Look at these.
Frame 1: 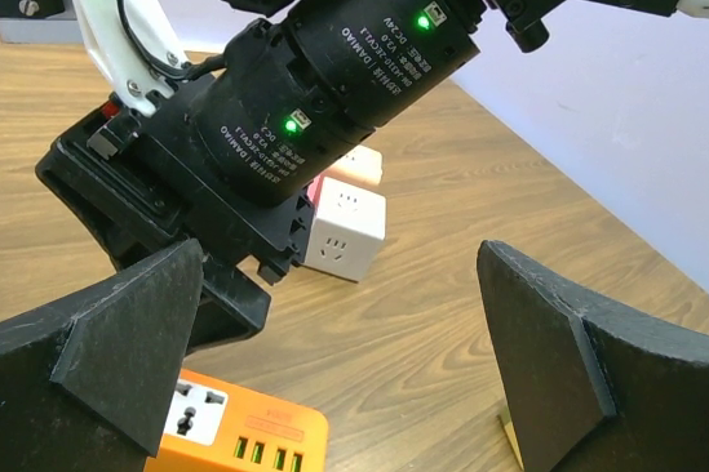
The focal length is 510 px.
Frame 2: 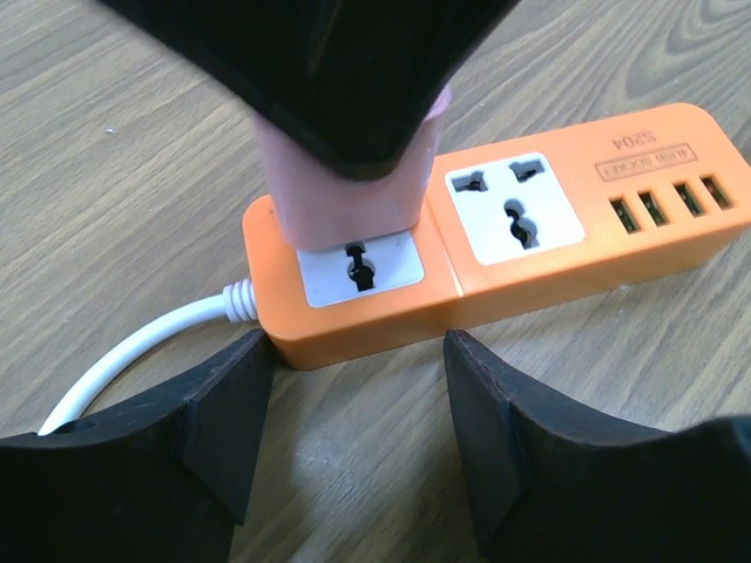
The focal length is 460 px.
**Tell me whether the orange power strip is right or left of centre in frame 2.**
right

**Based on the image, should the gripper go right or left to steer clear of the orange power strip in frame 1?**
right

